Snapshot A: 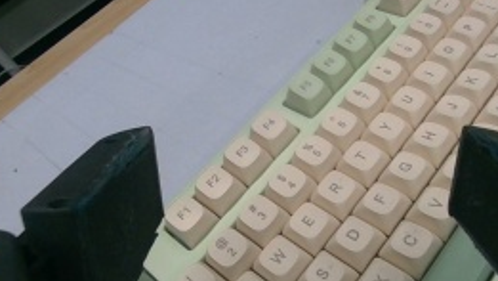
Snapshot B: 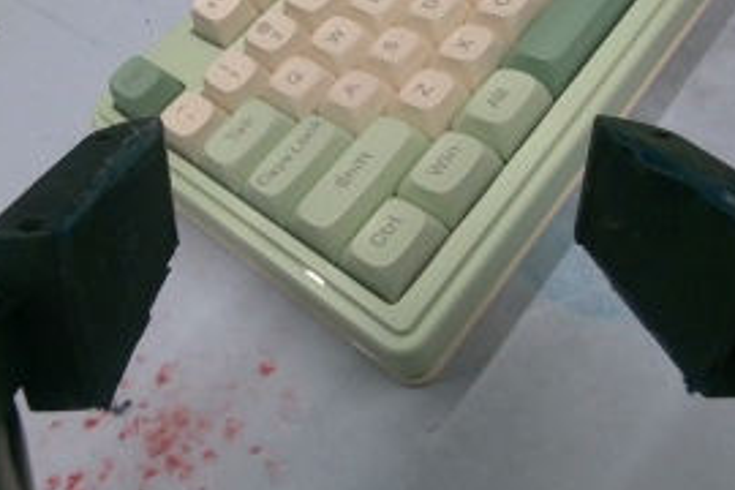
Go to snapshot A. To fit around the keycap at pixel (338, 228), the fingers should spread 1.6 centimetres.
